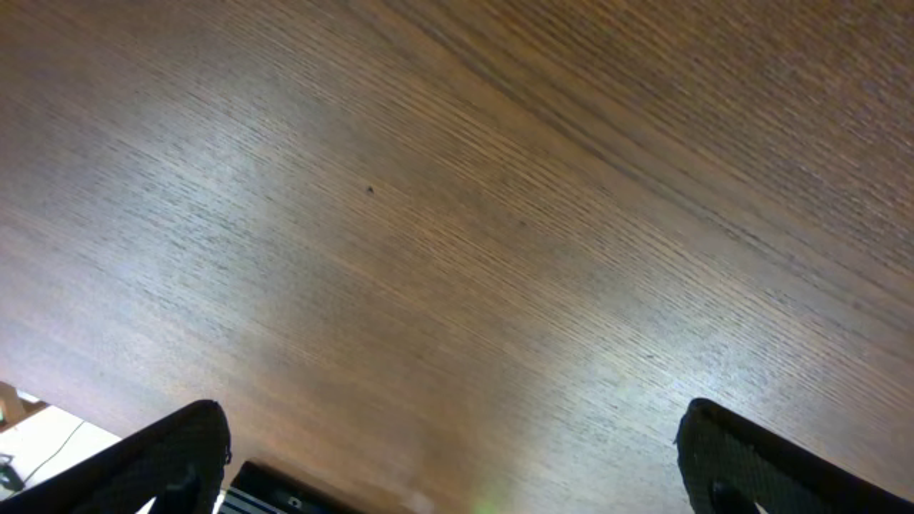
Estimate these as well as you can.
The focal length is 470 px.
Query: Along the approach axis only, how far from the fingertips to the black strip near 286,491?
Result: About 16 centimetres
Query: Report the horizontal and vertical correction that brings the gripper in line with the black strip near 286,491.
Result: Left 13 centimetres; down 23 centimetres
